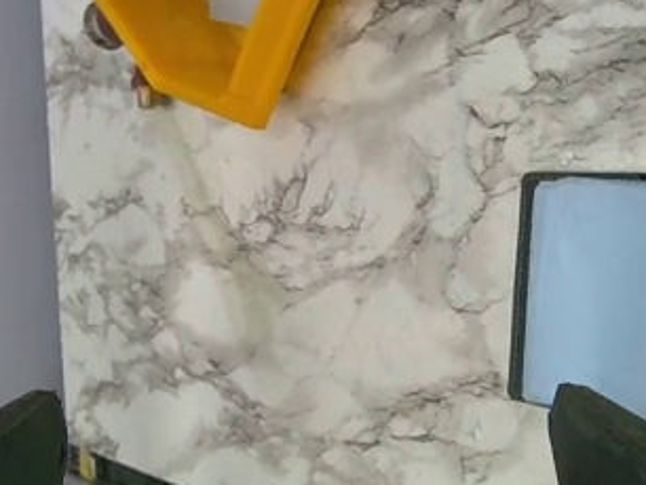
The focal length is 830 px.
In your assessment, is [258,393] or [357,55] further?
[258,393]

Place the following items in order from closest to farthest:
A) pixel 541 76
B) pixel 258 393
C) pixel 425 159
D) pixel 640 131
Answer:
pixel 640 131 < pixel 541 76 < pixel 425 159 < pixel 258 393

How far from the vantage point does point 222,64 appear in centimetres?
50.8

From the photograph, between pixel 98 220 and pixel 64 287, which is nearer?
pixel 98 220

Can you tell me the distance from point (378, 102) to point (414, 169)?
0.045 m

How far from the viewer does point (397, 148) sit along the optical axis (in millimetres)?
440

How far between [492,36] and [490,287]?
0.117 meters

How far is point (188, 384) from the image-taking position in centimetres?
61.7

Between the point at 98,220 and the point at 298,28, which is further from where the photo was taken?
the point at 98,220

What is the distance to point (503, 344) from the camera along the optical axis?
38.8cm

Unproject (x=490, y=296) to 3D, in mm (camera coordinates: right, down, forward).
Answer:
(80, 26, 394)

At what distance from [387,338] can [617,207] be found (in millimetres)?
159

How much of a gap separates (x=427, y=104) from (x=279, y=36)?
0.306 feet

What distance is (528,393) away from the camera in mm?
362

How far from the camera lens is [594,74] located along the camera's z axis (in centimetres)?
34.8

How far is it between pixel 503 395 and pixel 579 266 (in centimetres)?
8.0

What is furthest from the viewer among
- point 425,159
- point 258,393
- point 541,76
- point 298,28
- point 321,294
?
point 258,393

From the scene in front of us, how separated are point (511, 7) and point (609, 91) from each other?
0.066 meters

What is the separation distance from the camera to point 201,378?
603mm

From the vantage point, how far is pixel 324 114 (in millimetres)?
486

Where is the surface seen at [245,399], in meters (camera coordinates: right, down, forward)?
(-0.052, 0.107, 0.559)

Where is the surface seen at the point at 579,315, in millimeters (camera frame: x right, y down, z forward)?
(107, 31, 344)

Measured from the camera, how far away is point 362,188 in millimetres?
462
